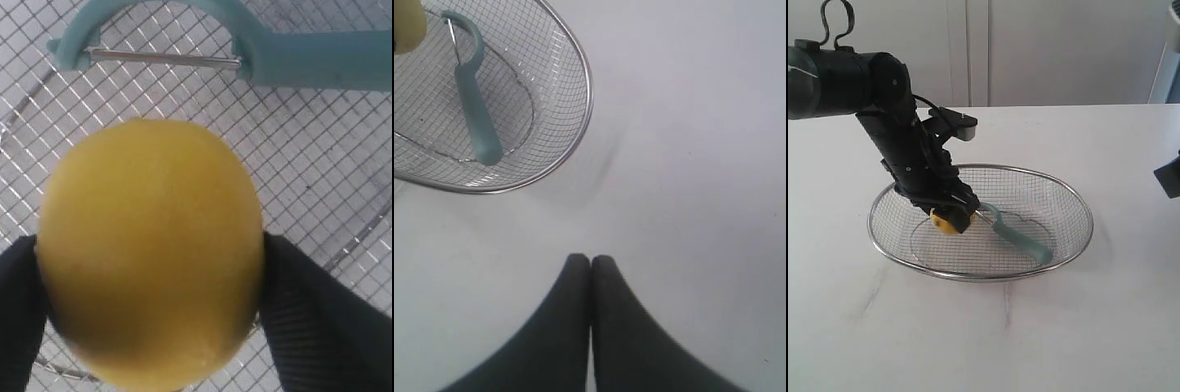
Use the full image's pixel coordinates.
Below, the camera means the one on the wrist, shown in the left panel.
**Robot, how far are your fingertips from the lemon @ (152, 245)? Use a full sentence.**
The straight-line distance between the gripper tips and the lemon @ (152, 245) is 28 mm.

